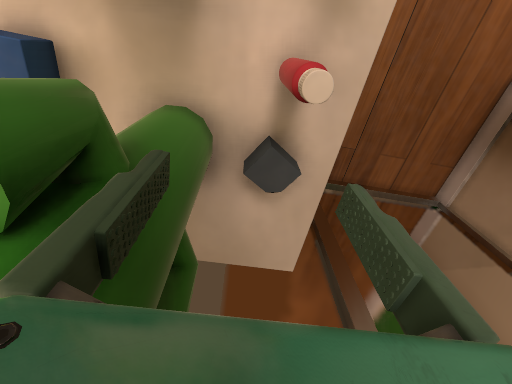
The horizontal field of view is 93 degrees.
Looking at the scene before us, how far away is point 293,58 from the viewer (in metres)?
0.283

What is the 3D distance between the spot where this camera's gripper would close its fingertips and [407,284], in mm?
87

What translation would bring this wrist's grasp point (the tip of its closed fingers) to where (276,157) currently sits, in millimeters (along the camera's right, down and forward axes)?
(26, -42, 179)

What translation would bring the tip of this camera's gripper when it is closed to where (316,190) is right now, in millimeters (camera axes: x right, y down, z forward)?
(99, 2, 259)

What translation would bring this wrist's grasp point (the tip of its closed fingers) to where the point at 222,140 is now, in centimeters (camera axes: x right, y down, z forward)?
(-5.1, -7.1, 21.2)

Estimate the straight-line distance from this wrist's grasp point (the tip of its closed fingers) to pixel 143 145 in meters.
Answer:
0.114

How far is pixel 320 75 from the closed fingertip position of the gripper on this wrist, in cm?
10.6

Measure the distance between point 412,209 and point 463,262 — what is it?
0.362m

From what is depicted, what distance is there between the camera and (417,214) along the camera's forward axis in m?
1.215

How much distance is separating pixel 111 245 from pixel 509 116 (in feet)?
5.119

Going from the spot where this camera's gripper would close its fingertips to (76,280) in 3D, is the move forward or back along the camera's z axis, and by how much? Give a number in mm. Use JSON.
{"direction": "back", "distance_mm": 77}

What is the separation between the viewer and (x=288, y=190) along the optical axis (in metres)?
0.404

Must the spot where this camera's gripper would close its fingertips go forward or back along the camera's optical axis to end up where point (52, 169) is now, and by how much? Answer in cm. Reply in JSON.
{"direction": "back", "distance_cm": 3.6}

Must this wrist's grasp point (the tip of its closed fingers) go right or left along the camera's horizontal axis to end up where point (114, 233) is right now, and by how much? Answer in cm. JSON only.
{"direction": "left", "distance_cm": 4.8}

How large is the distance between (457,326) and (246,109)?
1.031 feet

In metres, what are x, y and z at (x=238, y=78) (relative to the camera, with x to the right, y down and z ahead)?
(-0.023, -0.148, 0.316)

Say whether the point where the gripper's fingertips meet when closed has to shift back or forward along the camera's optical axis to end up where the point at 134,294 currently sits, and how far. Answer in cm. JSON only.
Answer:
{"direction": "back", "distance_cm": 2.7}

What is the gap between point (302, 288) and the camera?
686mm

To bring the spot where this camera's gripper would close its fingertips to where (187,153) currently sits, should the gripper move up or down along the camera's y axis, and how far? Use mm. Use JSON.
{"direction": "up", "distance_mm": 34}

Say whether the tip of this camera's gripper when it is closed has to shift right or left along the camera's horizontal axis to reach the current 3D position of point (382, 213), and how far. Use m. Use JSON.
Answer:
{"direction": "right", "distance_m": 0.060}
